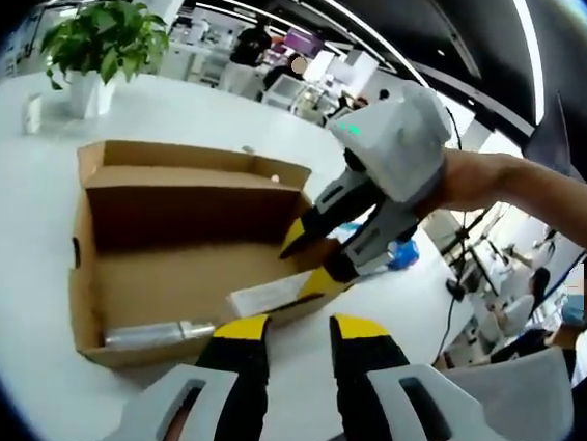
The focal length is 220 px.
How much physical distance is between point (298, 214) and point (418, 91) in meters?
0.242

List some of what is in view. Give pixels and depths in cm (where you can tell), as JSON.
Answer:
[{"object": "tube", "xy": [156, 333], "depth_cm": 14.9}, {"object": "white bench", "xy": [26, 252]}, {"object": "box", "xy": [187, 252], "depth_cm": 25.7}, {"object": "cup", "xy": [32, 112]}, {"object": "plant", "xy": [104, 39]}, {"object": "flat packet", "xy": [275, 296], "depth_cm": 20.3}]

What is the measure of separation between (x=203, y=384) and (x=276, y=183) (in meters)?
0.318

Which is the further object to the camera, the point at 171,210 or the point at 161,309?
the point at 171,210

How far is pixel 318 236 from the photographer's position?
0.728 ft

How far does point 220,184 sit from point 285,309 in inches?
6.34

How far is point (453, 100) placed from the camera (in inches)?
143.10

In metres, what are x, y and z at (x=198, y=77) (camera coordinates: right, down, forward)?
(-1.352, -1.990, 2.385)

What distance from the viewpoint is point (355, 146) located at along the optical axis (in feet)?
0.432

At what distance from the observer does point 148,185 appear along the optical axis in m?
0.194

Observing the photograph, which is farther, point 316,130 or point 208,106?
point 316,130

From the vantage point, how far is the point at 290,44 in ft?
8.049

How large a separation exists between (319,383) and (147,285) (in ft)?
0.751

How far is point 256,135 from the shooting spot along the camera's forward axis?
2.100ft

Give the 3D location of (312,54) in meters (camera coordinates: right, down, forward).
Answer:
(0.264, -2.559, 2.673)

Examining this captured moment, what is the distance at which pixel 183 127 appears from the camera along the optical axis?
475 mm

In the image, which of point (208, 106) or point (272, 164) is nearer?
point (272, 164)

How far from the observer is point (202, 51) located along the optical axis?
2.165 m
